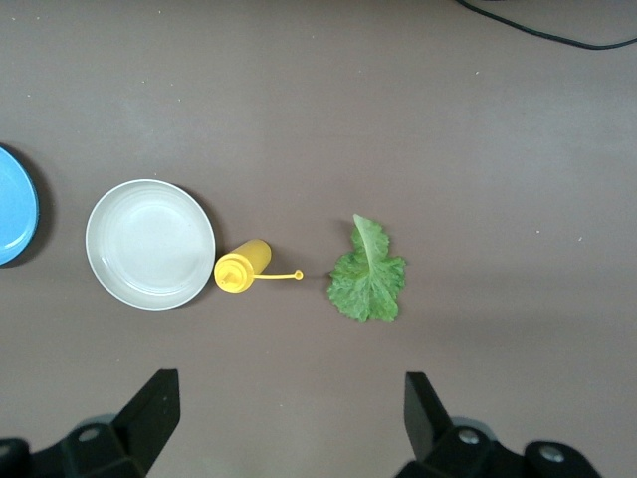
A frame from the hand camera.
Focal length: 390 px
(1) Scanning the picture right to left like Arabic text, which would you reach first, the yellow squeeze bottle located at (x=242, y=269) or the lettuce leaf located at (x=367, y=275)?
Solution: the lettuce leaf
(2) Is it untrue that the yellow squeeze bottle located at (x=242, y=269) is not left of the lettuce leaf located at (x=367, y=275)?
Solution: yes
